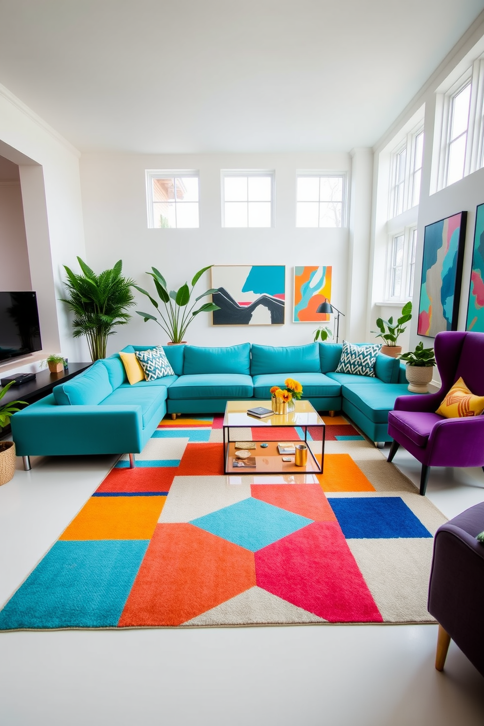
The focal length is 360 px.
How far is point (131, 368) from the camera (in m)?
4.047
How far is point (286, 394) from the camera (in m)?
3.070
